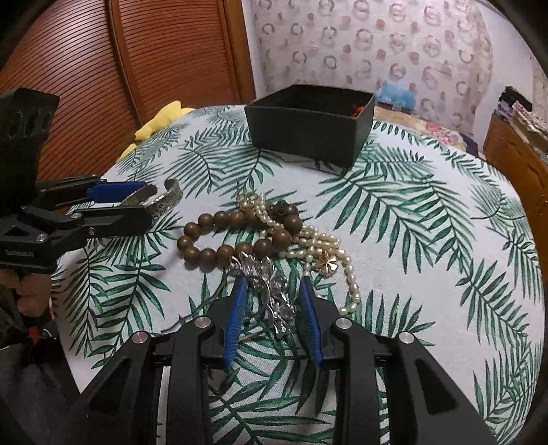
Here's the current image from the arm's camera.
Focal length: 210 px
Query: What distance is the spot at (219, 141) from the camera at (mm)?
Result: Depth: 285mm.
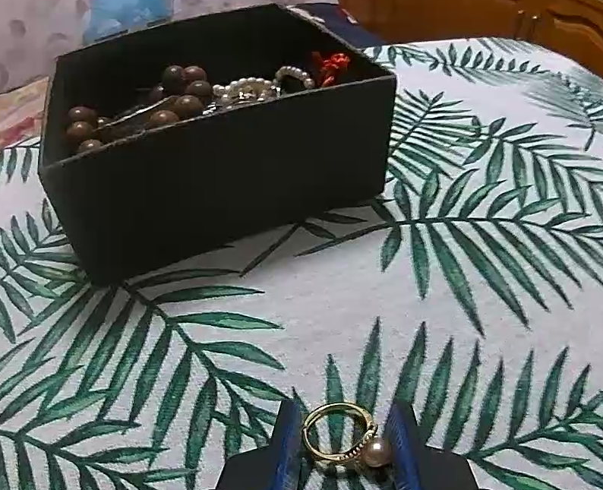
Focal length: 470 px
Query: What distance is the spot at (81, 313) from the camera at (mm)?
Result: Depth: 161mm.
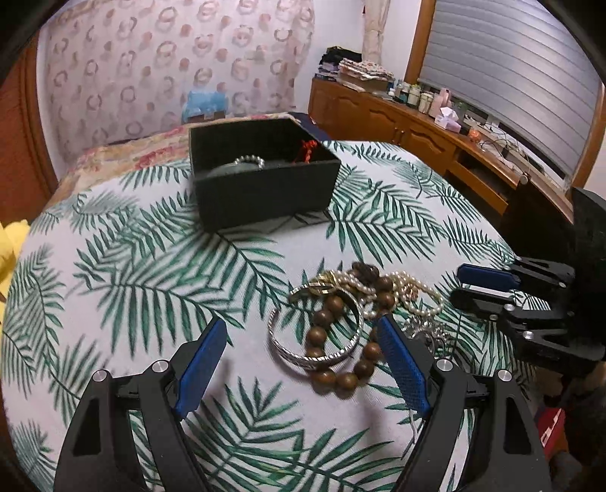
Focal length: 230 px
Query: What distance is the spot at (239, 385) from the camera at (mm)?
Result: Depth: 123mm.
